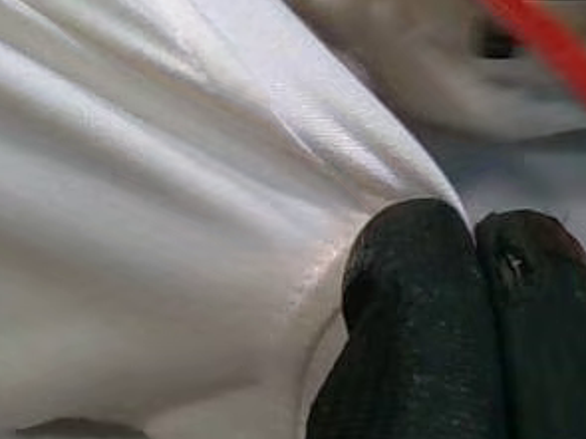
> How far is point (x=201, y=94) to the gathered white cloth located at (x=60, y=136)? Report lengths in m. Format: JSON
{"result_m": 0.021}
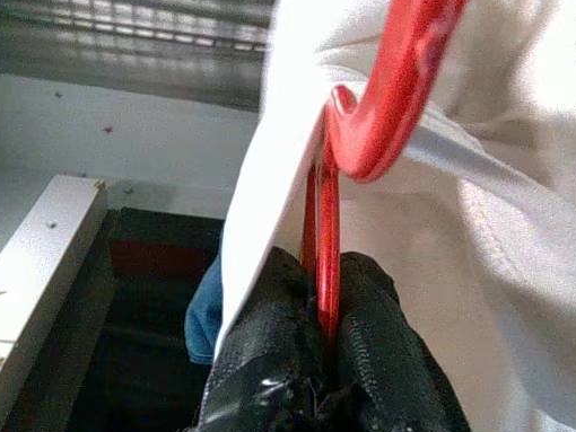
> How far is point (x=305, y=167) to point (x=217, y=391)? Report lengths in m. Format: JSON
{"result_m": 0.038}
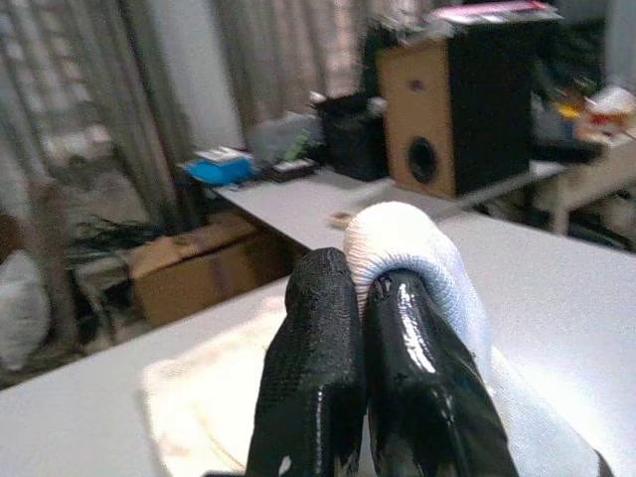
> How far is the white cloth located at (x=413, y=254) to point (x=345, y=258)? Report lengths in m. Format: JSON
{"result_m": 0.015}
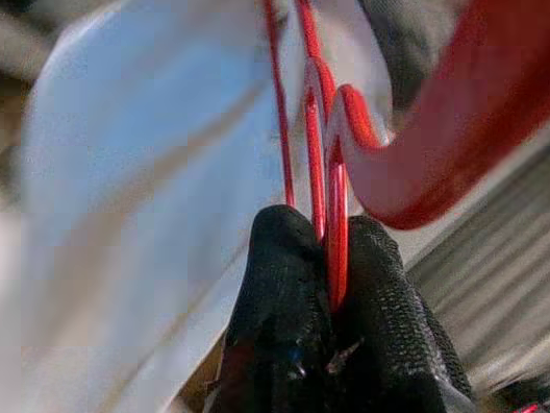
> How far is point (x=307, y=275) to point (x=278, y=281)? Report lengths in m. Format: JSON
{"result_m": 0.005}
